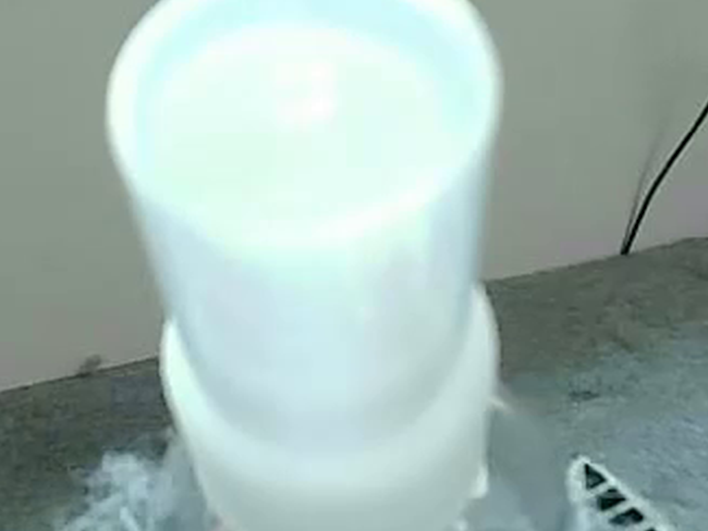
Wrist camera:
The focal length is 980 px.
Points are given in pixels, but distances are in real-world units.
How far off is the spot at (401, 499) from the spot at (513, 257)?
21.9 inches
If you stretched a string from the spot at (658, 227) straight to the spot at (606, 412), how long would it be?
8.0 inches
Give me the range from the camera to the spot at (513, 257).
25.1 inches
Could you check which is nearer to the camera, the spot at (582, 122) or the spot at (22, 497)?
The spot at (22, 497)
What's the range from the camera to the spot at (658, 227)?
27.1 inches
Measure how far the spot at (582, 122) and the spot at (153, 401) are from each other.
12.2 inches
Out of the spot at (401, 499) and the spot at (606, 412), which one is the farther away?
The spot at (606, 412)
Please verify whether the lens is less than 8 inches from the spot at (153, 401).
No
